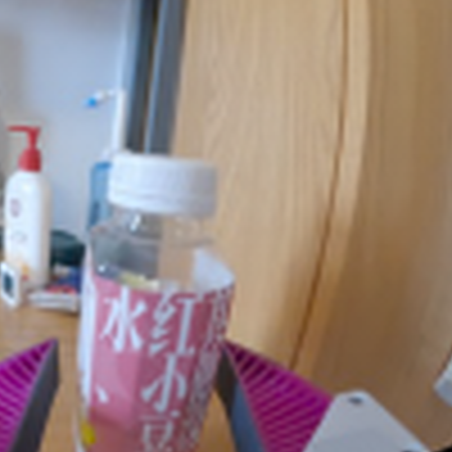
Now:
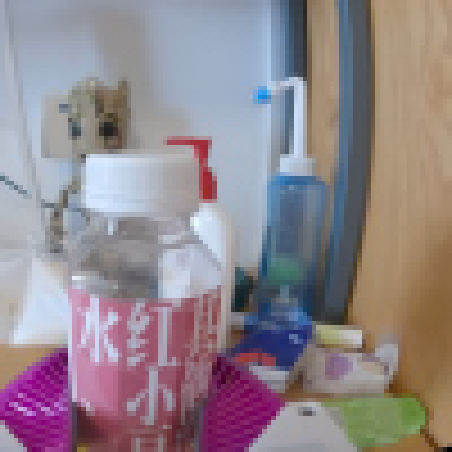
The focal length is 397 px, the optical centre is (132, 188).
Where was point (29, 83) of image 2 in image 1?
out of view
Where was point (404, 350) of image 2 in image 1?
hidden
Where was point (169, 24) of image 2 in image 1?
[42, 43]
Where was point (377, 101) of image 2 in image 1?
[177, 107]
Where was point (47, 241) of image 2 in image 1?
out of view
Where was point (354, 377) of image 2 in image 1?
hidden
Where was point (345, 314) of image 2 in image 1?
hidden
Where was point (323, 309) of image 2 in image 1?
hidden
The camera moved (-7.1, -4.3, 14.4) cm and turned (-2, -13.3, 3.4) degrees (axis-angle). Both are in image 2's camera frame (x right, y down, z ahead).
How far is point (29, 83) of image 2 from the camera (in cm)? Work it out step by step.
Same point in image 1: out of view, so can't triangulate
Depth by eye ≈ 53.5 cm
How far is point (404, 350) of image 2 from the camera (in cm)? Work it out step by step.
Same point in image 1: hidden, so can't triangulate
Depth by eye ≈ 25.0 cm
